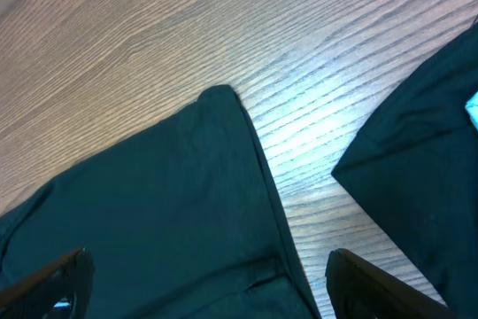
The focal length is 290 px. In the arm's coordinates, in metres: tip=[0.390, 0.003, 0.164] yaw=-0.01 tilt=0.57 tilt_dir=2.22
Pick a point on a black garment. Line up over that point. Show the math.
Black garment: at (409, 168)
Spot straight below the gripper: (282, 200)
Error right in the picture ≈ 0.095 m
Error up in the picture ≈ 0.030 m
Picture right, in the arm's axes = (cos(yaw), sin(yaw)) = (cos(-0.01), sin(-0.01)) = (1.000, -0.010)
Picture up, in the arm's axes = (-sin(yaw), cos(yaw)) = (0.010, 1.000)
Move = error right × picture right + error up × picture up = 0.095 × (1.000, -0.010) + 0.030 × (0.010, 1.000) = (0.095, 0.029) m
New position = tip + move = (0.390, 0.003) + (0.095, 0.029) = (0.485, 0.032) m
Distance to move = √(0.095² + 0.029²) = 0.099 m
Lined up before the move (within 0.02 m)? 0.099 ≥ 0.02, so no
